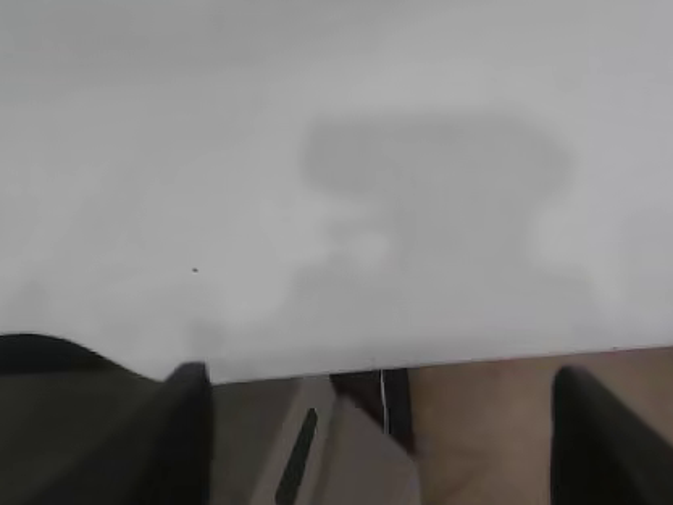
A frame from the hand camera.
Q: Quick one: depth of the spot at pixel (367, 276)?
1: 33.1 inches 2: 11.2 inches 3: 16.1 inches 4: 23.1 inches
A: 2
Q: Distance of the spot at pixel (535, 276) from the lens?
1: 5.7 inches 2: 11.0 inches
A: 2
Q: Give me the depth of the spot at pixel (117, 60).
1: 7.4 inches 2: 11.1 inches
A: 2
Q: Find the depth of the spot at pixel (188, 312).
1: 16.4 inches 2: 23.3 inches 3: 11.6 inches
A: 3
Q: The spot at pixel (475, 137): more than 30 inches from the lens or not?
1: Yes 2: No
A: 2
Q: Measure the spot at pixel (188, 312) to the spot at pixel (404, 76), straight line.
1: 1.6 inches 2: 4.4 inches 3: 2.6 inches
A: 2
